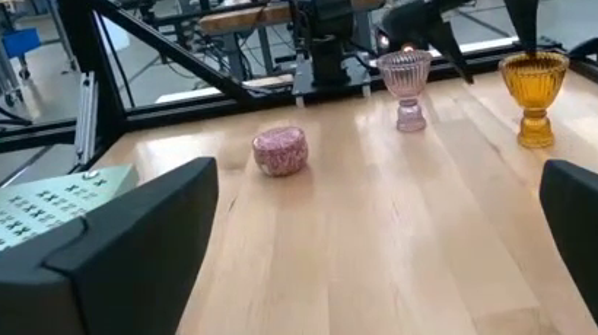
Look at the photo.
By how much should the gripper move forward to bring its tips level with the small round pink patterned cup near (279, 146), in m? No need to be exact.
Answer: about 0.38 m
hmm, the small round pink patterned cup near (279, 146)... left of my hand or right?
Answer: left
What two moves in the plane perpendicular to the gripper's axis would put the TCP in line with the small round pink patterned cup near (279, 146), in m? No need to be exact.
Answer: 0.08 m left, 0.18 m down
